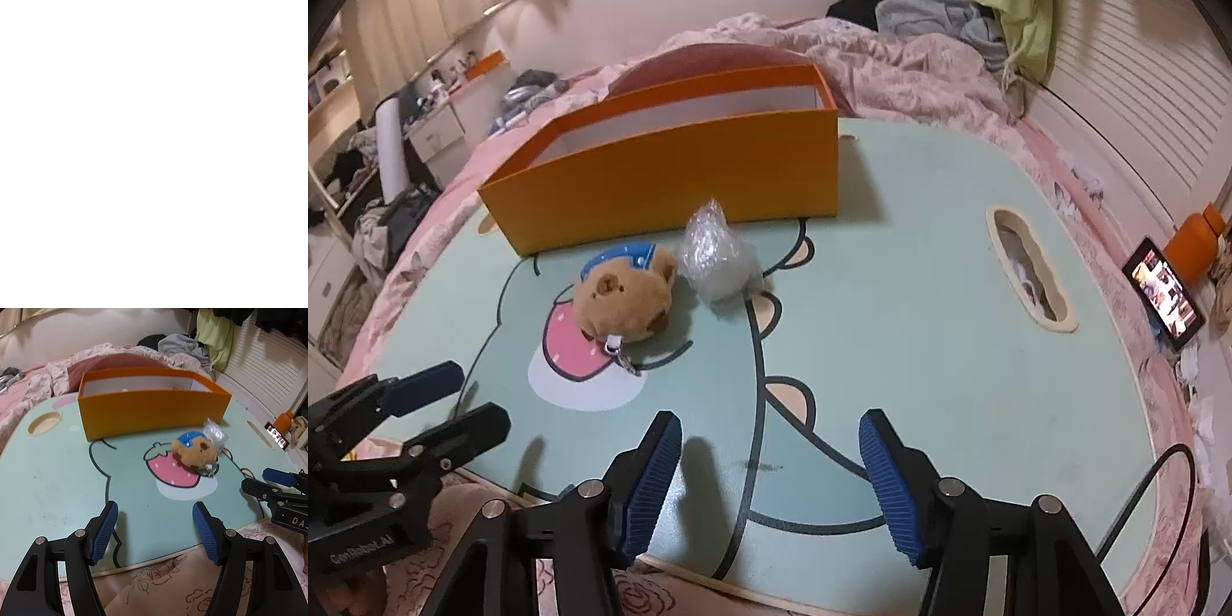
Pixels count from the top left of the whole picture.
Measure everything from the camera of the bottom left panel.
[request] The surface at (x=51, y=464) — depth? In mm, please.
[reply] 156
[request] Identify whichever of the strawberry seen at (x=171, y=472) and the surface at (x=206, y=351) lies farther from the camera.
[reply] surface at (x=206, y=351)
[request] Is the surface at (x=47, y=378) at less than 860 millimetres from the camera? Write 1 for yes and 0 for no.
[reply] 1
